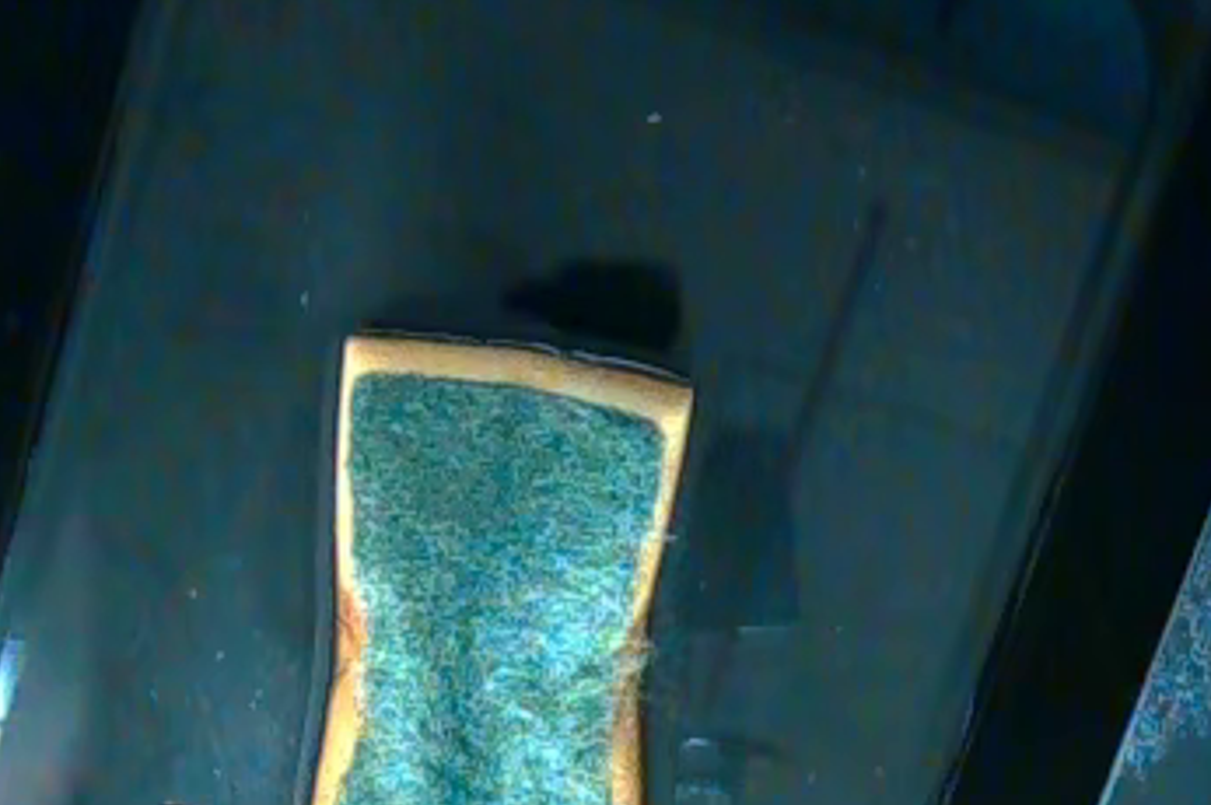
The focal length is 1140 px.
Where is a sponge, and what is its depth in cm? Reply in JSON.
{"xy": [498, 631], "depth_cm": 17.4}
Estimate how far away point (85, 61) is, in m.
0.172
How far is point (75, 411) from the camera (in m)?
0.189
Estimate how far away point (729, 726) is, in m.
0.208
